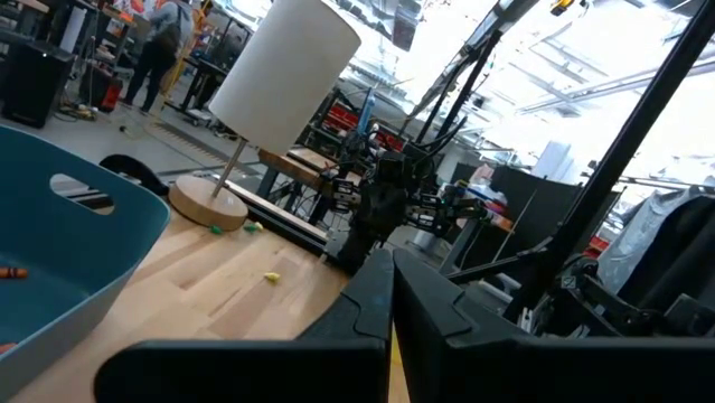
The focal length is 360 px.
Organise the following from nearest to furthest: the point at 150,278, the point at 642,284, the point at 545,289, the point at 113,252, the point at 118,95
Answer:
the point at 113,252
the point at 150,278
the point at 545,289
the point at 642,284
the point at 118,95

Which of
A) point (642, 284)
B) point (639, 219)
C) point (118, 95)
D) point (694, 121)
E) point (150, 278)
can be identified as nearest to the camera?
point (150, 278)

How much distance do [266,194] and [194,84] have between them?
4296 mm

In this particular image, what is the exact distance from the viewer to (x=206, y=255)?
543 millimetres

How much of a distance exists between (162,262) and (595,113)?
16.249ft

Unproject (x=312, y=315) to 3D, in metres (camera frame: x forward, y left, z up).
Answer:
(0.538, 0.067, -0.169)

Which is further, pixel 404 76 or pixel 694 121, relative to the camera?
pixel 404 76

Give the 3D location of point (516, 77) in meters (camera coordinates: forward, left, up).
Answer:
(4.747, -2.092, 1.628)

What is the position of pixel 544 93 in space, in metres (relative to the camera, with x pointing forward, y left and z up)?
(4.651, -2.416, 1.396)

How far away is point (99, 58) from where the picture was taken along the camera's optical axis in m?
4.01

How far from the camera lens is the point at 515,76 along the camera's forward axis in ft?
15.58

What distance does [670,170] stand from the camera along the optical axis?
352.8 centimetres

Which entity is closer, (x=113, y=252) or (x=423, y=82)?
(x=113, y=252)

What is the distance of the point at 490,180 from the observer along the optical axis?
4783mm

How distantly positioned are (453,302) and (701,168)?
4.51m

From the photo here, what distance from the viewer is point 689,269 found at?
193.0 cm

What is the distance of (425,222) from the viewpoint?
0.62 metres

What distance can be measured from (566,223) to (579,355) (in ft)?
2.61

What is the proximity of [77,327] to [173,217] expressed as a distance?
1.167 feet

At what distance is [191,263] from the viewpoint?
1.653 feet

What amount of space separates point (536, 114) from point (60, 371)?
5.28 m

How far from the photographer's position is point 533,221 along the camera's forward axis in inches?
149.92

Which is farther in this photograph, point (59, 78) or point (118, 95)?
point (118, 95)
